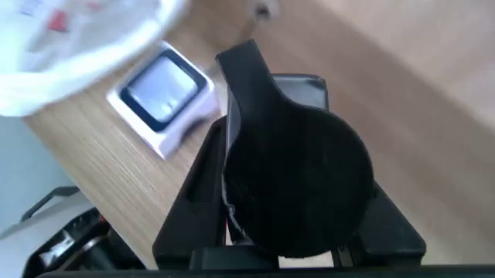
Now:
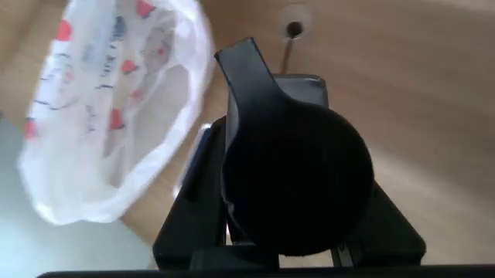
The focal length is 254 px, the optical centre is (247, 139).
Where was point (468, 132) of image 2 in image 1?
[360, 121]
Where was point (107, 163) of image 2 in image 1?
[31, 58]
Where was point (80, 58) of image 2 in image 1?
out of view
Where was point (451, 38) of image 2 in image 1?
[365, 57]
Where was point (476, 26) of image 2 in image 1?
[380, 55]
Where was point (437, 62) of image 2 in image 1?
[353, 70]
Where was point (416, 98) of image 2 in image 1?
[334, 88]
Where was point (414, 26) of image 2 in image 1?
[345, 41]
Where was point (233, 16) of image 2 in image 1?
out of view
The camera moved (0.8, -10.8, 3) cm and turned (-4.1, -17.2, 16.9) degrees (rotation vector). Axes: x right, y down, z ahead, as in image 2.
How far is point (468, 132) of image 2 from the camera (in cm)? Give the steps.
Same point in image 1: (360, 121)
Lens distortion: small
With the camera's turn undone = (360, 121) rotated by (4.1, 17.2, -16.9) degrees = (454, 45)
Disparity in y = 45 − 132 = -87 px
Pixels from centre = 45 − 139 = -94 px
Depth = (focal length × move down − pixels from centre × move ahead) / disparity = (254 × (-10.8) − (-94) × 3) / (-87) = (-2743.2 − (-282)) / (-87) = -2461.2 / (-87) = 28.3 cm
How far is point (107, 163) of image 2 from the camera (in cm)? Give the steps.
Same point in image 1: (31, 58)
Lens distortion: small
With the camera's turn undone = (31, 58) rotated by (4.1, 17.2, -16.9) degrees = (122, 100)
Disparity in y = 100 − 163 = -63 px
Pixels from centre = 100 − 139 = -39 px
Depth = (focal length × move down − pixels from centre × move ahead) / disparity = (254 × (-10.8) − (-39) × 3) / (-63) = (-2743.2 − (-117)) / (-63) = -2626.2 / (-63) = 41.7 cm
